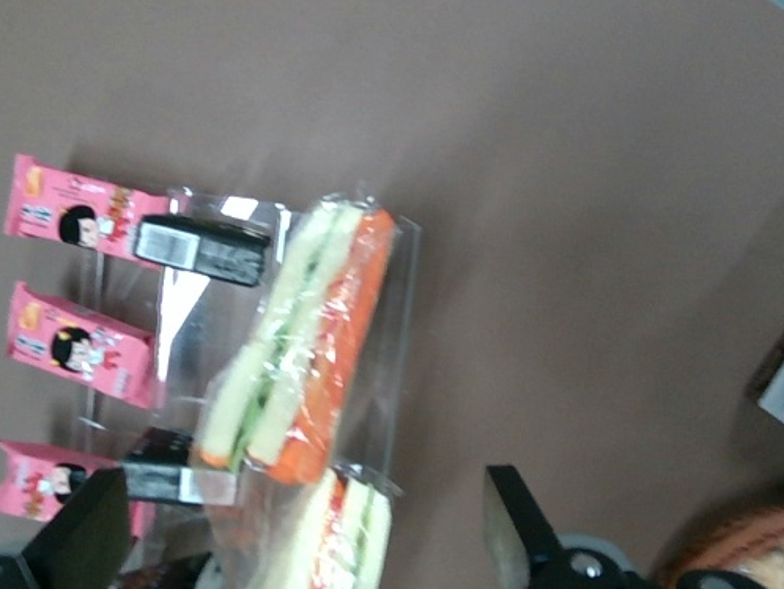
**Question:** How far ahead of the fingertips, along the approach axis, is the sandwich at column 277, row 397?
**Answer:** 3.5 inches

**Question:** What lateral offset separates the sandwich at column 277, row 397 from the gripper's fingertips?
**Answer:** 0.8 inches to the left

